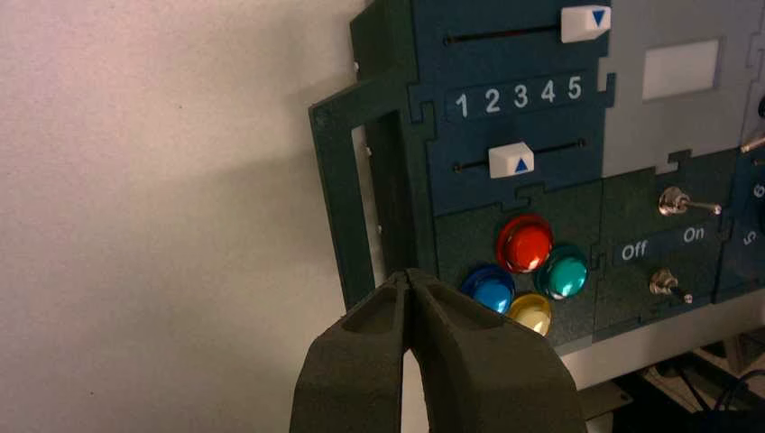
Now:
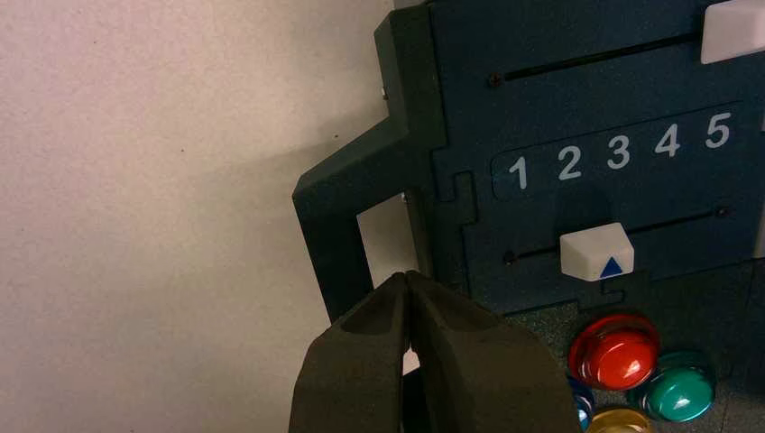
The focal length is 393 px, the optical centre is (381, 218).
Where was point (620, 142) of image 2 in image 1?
[521, 89]
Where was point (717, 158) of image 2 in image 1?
[576, 105]
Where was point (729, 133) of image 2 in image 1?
[580, 89]
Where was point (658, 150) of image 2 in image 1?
[543, 96]
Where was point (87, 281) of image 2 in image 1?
[66, 230]
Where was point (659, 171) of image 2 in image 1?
[545, 111]
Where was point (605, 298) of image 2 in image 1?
[518, 202]
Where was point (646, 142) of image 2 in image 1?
[536, 90]
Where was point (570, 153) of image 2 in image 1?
[493, 94]
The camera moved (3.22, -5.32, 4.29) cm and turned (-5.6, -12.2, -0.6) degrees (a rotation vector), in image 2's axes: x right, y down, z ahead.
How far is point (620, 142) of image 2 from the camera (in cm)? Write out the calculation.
Same point in image 1: (521, 89)
Lens distortion: small
Corrected for the turn = (521, 89) rotated by (5.6, 12.2, 0.6) degrees = (635, 30)
Shift in y = 30 - 142 = -112 px
Pixels from centre = 30 - 218 = -188 px
Depth = (focal length · move down - pixels from centre · move ahead) / shift = (393 · (-5.32) - (-188) · 4.29) / (-112) = (-2090.76 - (-806.52)) / (-112) = -1284.24 / (-112) = 11.5 cm
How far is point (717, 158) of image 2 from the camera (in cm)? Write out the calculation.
Same point in image 1: (576, 105)
Lens distortion: small
Corrected for the turn = (576, 105) rotated by (5.6, 12.2, 0.6) degrees = (707, 44)
Shift in y = 44 - 158 = -114 px
Pixels from centre = 44 - 218 = -174 px
Depth = (focal length · move down - pixels from centre · move ahead) / shift = (393 · (-5.32) - (-174) · 4.29) / (-114) = (-2090.76 - (-746.46)) / (-114) = -1344.3 / (-114) = 11.8 cm
